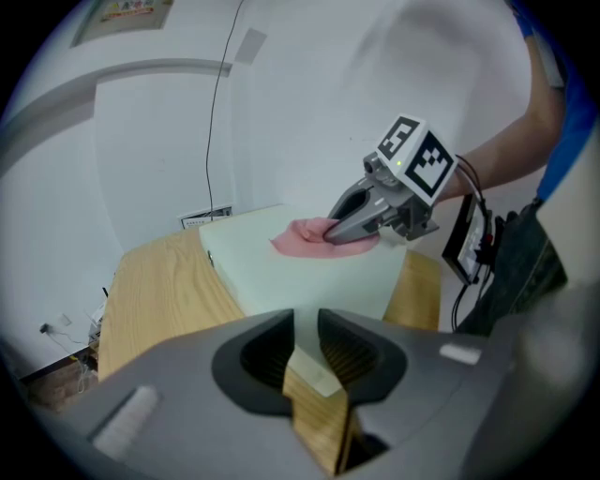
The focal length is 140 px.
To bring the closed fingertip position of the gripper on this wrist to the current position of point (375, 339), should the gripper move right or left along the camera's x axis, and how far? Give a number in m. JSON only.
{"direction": "right", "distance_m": 0.030}

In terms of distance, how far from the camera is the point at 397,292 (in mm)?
202

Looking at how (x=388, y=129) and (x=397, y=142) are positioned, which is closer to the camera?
(x=397, y=142)

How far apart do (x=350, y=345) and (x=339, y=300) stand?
6.1 centimetres

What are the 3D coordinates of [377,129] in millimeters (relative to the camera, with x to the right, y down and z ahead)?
(188, -273, 274)

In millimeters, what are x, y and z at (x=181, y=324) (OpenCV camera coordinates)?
(-159, 113, 137)

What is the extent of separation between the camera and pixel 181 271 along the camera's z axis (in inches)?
8.73

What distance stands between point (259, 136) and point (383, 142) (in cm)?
65.8

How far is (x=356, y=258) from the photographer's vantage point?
187 mm

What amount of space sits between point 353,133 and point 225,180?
656 millimetres

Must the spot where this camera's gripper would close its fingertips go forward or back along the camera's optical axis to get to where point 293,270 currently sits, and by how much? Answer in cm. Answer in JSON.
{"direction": "forward", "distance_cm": 4.9}

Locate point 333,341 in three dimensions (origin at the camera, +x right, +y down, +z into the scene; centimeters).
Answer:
(2.4, 7.6, 9.1)

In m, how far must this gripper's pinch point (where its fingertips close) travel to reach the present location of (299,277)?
0.044

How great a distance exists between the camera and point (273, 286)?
14.3cm

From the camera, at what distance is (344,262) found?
17.6 cm

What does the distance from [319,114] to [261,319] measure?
1.744 ft

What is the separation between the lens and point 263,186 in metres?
0.686

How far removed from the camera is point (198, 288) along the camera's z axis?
0.195 meters

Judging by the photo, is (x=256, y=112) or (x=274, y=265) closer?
(x=274, y=265)

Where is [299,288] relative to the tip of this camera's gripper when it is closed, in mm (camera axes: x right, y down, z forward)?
(-10, -3, 32)

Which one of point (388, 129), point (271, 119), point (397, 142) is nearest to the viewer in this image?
point (397, 142)

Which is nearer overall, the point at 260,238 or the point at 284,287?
the point at 284,287

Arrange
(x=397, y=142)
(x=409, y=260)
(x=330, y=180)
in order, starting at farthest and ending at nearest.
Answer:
(x=330, y=180)
(x=409, y=260)
(x=397, y=142)

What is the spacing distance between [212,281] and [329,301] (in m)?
0.196

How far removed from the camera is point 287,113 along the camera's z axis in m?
0.433

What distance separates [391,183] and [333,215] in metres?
0.099

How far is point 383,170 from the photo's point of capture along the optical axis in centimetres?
15.1
